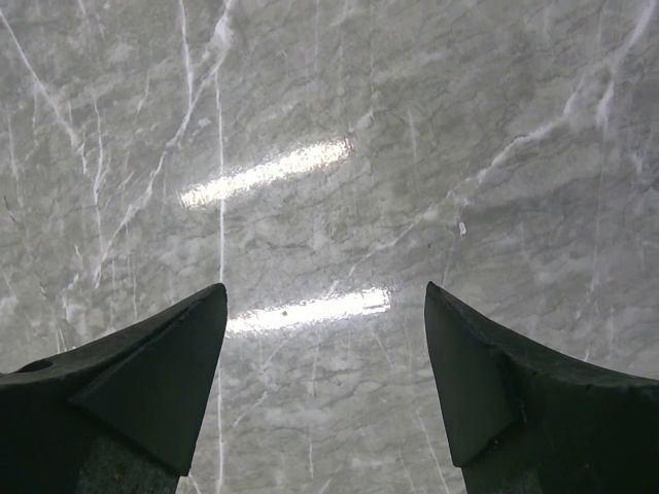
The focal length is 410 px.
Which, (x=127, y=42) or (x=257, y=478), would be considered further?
(x=257, y=478)

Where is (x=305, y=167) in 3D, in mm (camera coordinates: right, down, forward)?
(-20, -48, 250)

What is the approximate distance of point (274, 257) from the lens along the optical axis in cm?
26.9

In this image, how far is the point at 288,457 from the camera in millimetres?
304

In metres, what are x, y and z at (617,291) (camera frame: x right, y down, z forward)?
(0.152, 0.025, 0.218)

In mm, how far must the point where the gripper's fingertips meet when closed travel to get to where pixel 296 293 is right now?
125

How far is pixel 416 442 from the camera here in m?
0.271

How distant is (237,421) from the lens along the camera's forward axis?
31.0cm

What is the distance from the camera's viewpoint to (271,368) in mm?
290

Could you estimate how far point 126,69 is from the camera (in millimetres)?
268

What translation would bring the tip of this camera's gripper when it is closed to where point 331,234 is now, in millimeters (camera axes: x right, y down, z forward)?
(1, -25, 106)

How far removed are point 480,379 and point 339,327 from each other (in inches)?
7.23

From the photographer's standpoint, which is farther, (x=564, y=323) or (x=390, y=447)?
(x=390, y=447)

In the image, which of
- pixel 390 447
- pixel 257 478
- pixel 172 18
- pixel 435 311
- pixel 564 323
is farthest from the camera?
pixel 257 478

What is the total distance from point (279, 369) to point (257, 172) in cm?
13.9

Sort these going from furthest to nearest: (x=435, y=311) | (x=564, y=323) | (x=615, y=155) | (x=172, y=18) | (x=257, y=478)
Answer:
1. (x=257, y=478)
2. (x=172, y=18)
3. (x=564, y=323)
4. (x=615, y=155)
5. (x=435, y=311)

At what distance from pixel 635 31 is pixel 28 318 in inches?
18.51

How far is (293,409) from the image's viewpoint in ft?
0.960

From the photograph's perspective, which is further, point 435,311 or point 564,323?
point 564,323

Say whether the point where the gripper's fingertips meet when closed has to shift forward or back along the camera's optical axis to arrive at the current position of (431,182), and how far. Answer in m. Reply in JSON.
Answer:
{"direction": "forward", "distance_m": 0.082}

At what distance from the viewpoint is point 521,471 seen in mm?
73

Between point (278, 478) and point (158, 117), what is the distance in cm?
28.0

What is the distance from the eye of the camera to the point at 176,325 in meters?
0.104

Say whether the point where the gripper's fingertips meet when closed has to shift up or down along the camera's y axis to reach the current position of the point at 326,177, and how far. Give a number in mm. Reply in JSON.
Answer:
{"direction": "up", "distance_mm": 60}

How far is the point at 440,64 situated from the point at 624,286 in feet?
0.511

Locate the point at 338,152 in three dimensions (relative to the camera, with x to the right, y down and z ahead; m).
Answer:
(0.000, -0.055, 0.242)

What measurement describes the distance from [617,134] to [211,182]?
23.5 centimetres
